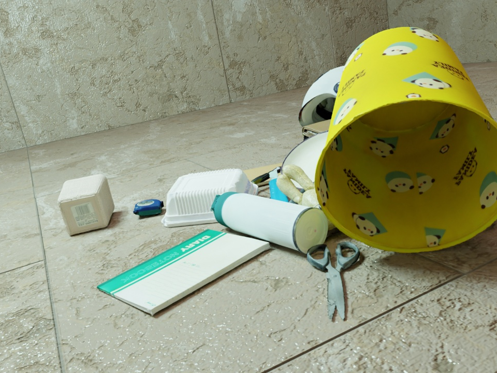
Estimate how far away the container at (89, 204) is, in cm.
96.7
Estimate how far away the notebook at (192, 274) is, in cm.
69.2
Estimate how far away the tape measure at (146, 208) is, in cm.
97.9
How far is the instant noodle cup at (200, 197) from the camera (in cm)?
91.6
